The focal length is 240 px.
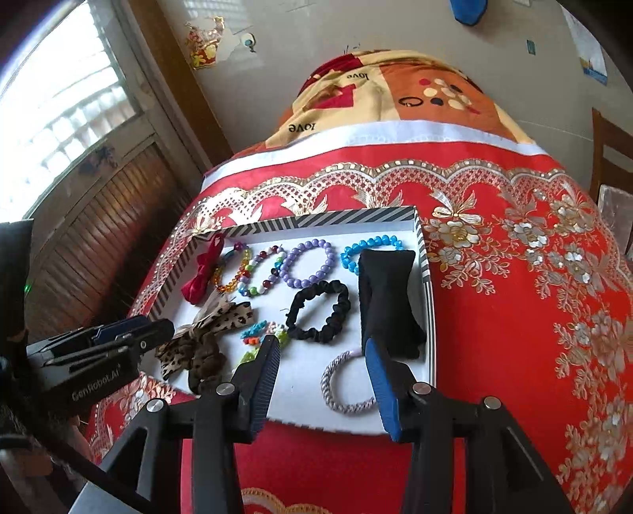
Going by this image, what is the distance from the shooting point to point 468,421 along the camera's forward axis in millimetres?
61

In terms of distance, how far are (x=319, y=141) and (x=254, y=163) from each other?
0.13m

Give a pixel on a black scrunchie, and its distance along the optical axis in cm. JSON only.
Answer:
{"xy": [321, 314], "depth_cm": 23.9}

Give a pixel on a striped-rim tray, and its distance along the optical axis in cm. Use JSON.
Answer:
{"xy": [336, 216], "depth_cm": 28.2}

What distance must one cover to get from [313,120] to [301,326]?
1.277ft

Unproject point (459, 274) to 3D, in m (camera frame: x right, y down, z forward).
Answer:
(0.145, -0.006, 0.222)

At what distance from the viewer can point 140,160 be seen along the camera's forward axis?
45.1cm

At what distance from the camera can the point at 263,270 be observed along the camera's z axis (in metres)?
0.30

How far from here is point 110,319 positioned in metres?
0.40

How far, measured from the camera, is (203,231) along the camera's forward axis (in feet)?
1.37

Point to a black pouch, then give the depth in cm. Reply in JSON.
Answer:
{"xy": [390, 301], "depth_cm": 18.6}

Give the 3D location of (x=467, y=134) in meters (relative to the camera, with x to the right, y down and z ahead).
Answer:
(0.239, -0.235, 0.287)

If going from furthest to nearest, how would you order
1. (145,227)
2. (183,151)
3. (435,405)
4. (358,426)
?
(183,151), (145,227), (358,426), (435,405)

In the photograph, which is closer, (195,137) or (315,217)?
(315,217)

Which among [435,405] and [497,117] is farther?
[497,117]

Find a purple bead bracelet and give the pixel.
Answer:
[307, 264]

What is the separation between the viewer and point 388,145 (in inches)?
12.85

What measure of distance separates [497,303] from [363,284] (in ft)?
0.45

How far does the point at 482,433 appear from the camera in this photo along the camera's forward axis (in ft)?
0.17

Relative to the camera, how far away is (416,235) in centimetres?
24.2

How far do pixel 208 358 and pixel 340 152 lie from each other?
1.126 feet

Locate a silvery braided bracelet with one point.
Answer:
(348,388)
